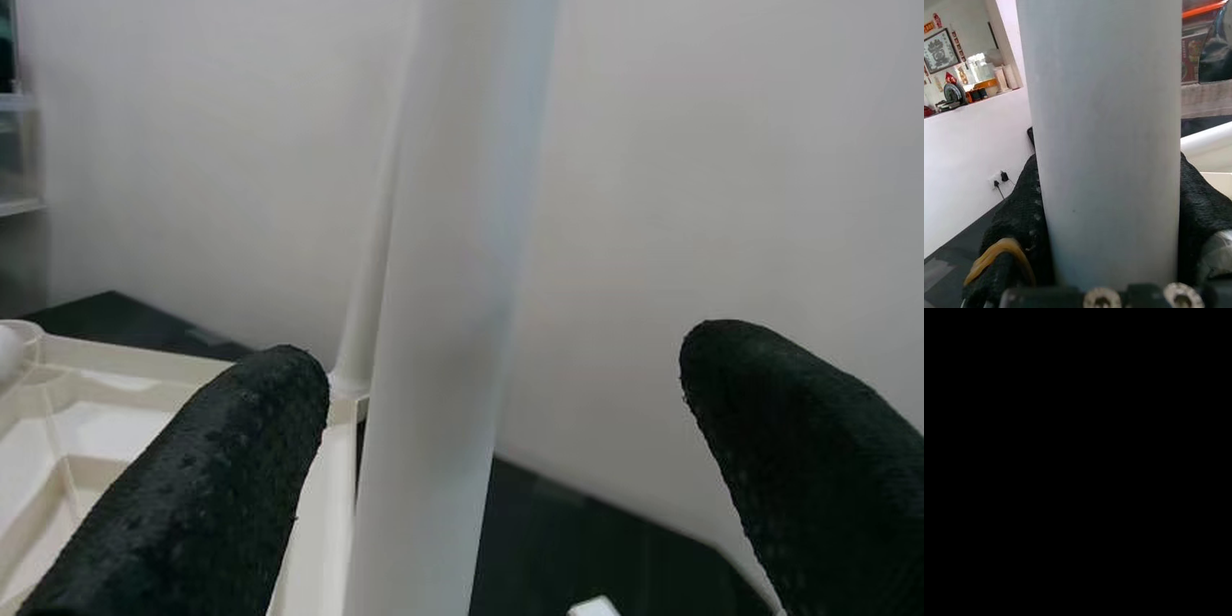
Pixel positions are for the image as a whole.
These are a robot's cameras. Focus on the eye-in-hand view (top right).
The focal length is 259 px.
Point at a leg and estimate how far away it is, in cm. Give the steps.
Location: (1102, 128)
Endpoints: (1036, 144), (1179, 144)
Size in pixels = 1179 − 1036 = 143 px
Physical size ≈ 3.3 cm
Distance from the camera = focal length × physical size / size in pixels = 259 × 3.3 / 143 = 6.0 cm
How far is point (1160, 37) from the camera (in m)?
0.062
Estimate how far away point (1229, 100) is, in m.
0.902
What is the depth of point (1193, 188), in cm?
6.5
